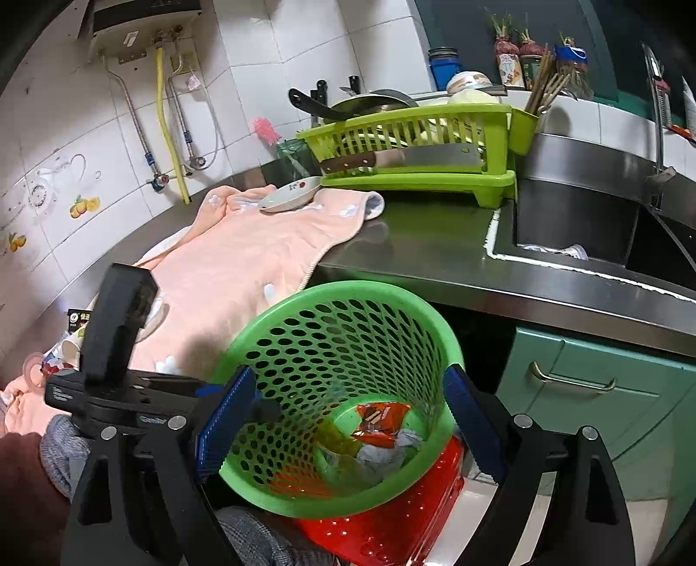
Q: Locate an orange snack wrapper with one point.
A: (378,420)
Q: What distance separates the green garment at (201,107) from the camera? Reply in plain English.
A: This photo doesn't show any green garment.
Q: what's the real distance the surface at (348,488) to the steel counter at (426,248)
Reply in plain English.
A: It comes to 14.3 inches.
Q: Can you see a green dish rack? Answer yes or no.
A: Yes.
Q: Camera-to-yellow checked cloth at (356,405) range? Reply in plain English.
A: No yellow checked cloth in view, so I can't say.
